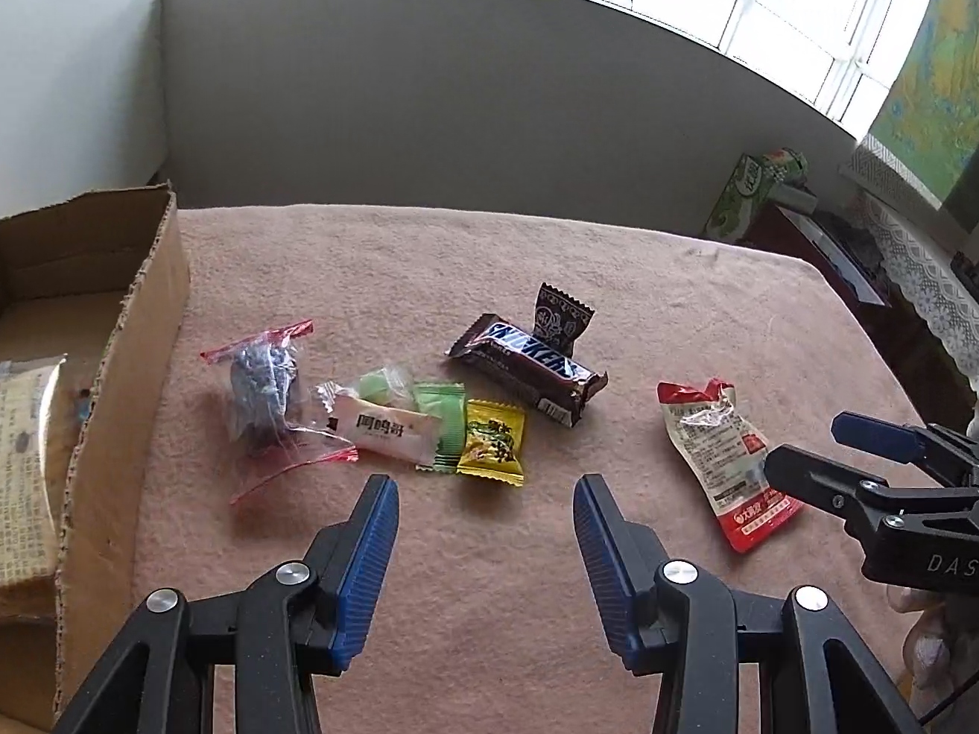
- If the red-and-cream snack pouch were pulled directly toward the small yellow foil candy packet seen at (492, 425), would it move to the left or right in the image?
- left
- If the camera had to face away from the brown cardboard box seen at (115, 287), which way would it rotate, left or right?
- right
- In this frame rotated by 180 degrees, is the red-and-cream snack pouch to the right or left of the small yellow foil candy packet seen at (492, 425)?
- left
